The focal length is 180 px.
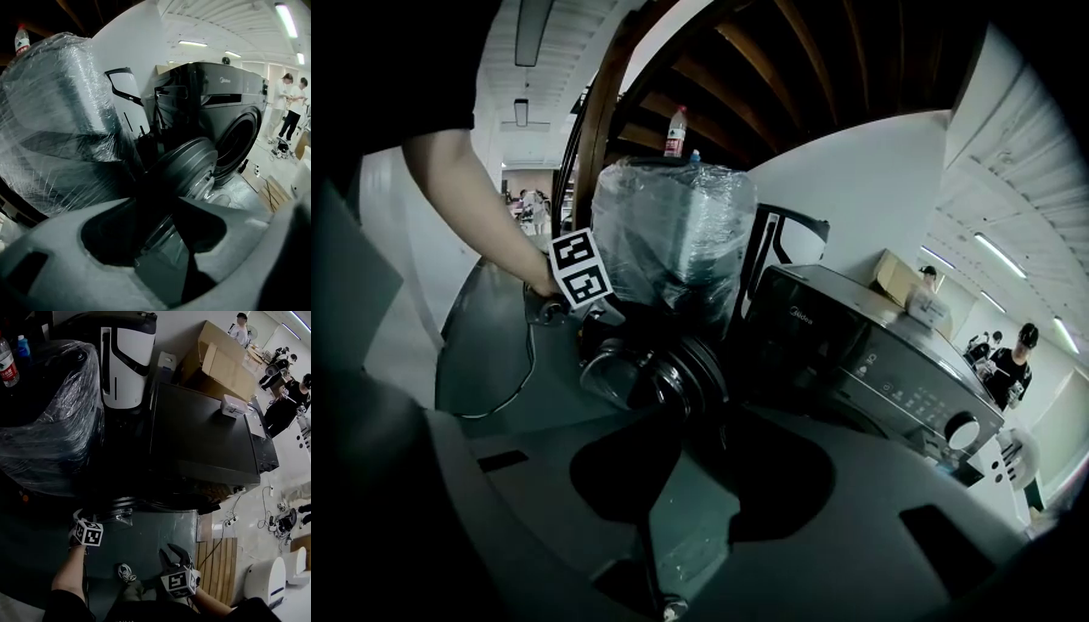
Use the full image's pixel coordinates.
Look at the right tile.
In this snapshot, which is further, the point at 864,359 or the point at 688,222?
the point at 688,222

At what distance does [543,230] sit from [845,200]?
5224 mm

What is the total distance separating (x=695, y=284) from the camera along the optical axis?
664 millimetres

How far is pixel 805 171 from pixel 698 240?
4.675 ft

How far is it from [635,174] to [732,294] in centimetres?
65.1

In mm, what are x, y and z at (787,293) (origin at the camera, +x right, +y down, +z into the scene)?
(152, -36, 321)

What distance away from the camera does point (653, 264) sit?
0.604m

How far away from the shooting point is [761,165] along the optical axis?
1408mm

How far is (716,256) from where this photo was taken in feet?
2.123

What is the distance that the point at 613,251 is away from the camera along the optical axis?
661 mm

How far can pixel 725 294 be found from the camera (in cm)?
83.8

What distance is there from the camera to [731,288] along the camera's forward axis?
33.56 inches

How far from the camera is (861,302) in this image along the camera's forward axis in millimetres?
296

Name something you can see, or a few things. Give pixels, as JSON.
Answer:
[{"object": "door", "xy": [656, 372]}]

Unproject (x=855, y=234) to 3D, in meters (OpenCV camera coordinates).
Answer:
(1.178, -0.610, 1.135)

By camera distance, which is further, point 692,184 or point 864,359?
point 692,184

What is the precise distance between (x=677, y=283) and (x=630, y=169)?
1.428 ft

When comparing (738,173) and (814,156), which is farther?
(814,156)
